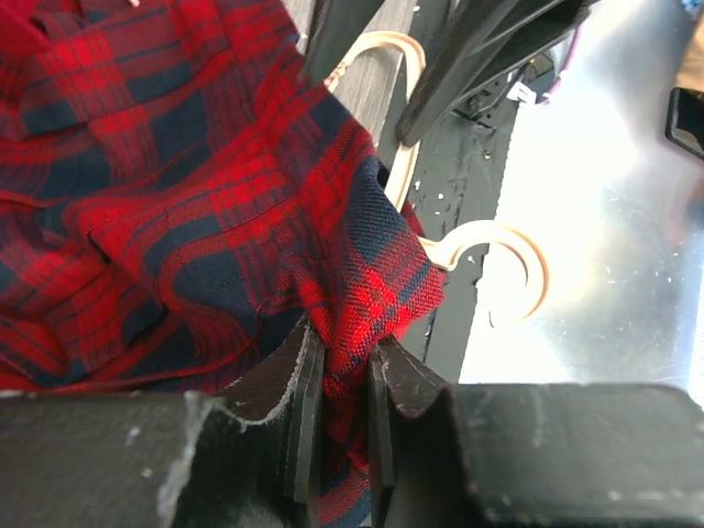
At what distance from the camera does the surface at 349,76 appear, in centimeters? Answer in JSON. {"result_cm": 40.9}
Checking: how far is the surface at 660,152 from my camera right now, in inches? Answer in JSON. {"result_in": 22.6}
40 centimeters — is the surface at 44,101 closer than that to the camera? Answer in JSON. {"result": true}
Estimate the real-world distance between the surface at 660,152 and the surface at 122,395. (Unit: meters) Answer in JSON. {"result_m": 0.709}
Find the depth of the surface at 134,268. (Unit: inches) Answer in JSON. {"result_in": 8.0}
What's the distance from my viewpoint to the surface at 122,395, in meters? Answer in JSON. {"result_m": 0.034}
